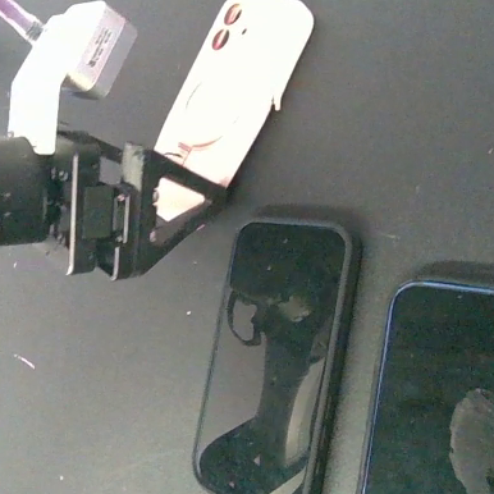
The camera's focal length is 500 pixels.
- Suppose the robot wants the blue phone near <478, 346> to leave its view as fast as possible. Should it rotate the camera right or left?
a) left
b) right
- a) left
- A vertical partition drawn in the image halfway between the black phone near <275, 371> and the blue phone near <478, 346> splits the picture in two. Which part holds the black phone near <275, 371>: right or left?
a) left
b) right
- a) left
